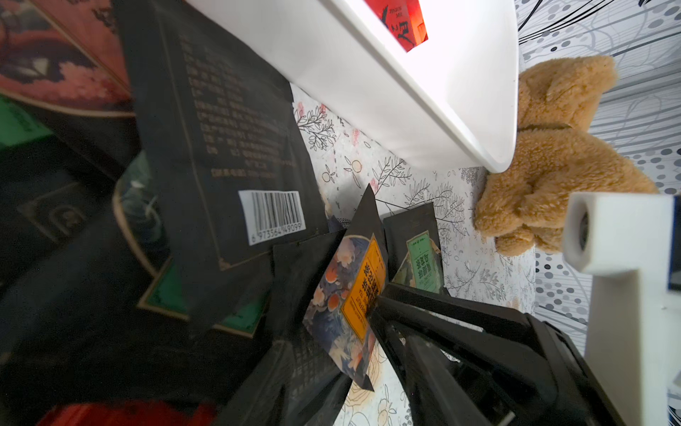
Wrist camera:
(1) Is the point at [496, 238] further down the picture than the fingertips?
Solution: No.
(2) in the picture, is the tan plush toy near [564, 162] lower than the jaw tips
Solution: No.
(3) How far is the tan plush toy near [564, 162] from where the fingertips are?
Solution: Around 31 centimeters to the tan plush toy near [564, 162].
